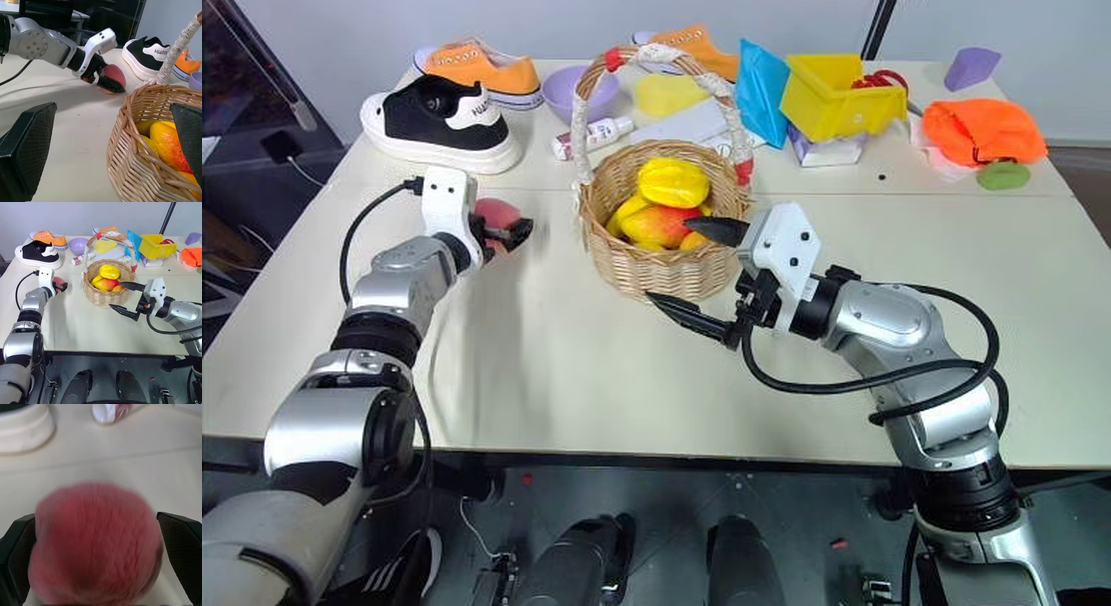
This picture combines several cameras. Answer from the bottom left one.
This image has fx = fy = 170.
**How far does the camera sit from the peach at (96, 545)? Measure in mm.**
Somewhere near 65 mm.

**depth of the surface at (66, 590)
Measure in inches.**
Depth: 2.5 in.

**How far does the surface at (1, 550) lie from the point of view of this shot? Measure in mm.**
59 mm.

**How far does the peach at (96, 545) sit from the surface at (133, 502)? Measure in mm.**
Best guess: 31 mm.

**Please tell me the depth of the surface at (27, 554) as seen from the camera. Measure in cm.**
About 6.8 cm from the camera.

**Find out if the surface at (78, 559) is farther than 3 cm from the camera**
Yep.

